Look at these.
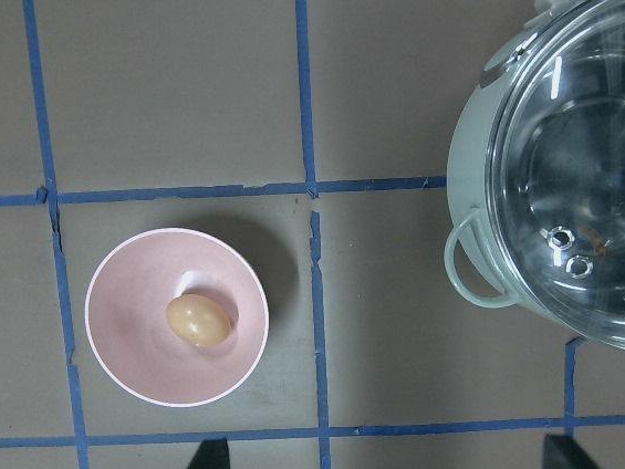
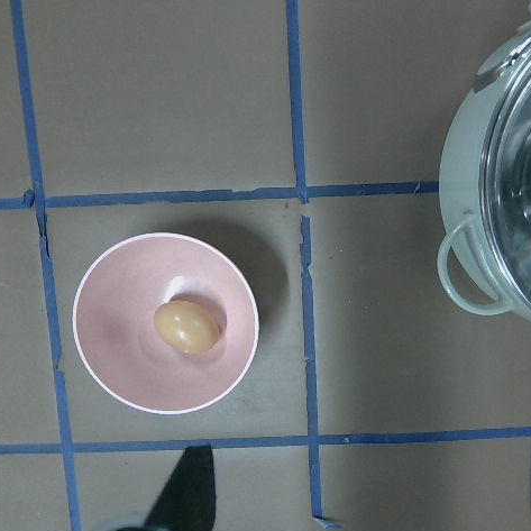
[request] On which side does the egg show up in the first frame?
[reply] left
